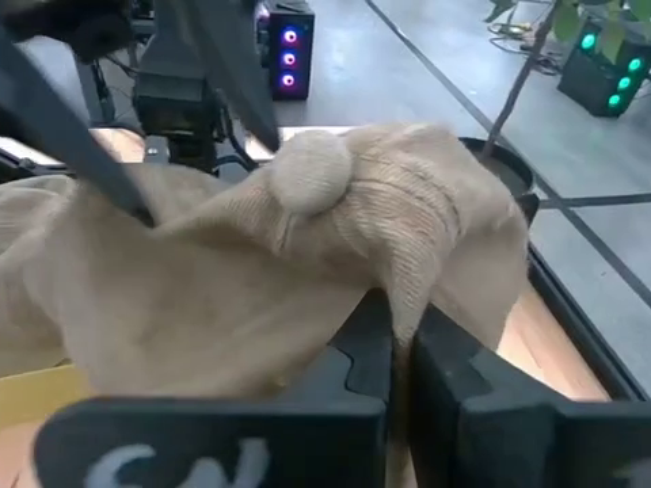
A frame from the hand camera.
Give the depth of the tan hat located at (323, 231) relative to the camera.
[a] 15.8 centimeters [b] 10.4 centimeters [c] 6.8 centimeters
b
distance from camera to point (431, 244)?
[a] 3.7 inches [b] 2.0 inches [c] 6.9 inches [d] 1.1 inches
a
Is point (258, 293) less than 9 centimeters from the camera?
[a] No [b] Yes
a
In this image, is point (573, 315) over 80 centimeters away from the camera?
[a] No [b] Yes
a
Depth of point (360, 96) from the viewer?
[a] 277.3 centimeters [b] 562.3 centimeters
a
